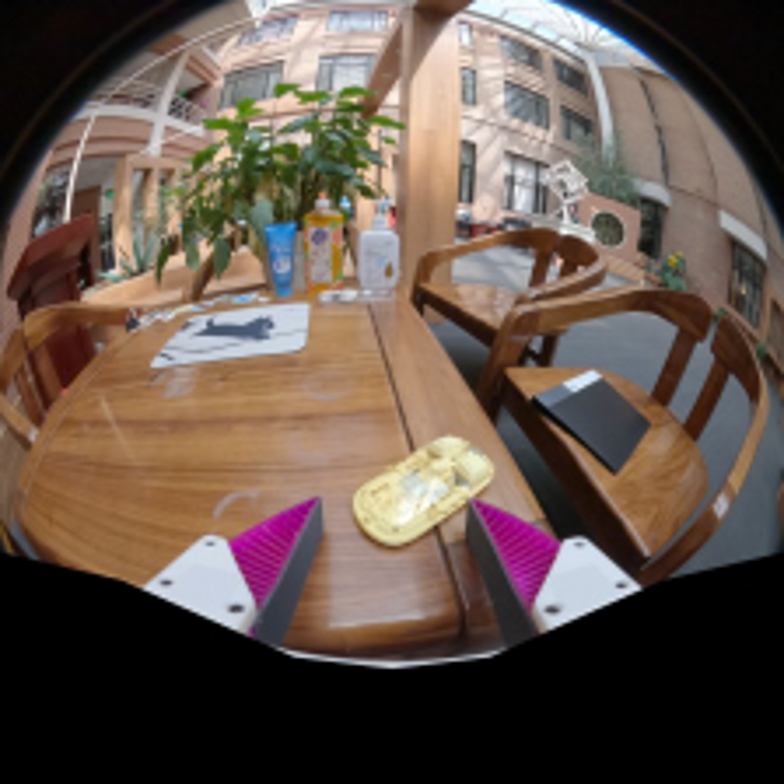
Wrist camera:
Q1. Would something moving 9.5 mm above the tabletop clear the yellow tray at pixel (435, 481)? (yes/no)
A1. no

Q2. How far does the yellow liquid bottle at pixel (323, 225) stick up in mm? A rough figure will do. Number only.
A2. 169

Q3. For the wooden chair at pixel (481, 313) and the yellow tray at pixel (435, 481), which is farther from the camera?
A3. wooden chair

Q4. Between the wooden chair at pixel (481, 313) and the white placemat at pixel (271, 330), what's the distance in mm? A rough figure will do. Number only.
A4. 766

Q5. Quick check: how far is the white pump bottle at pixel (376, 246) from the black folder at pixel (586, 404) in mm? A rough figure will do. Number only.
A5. 562

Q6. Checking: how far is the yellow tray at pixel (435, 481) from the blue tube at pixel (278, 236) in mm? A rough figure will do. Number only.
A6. 571

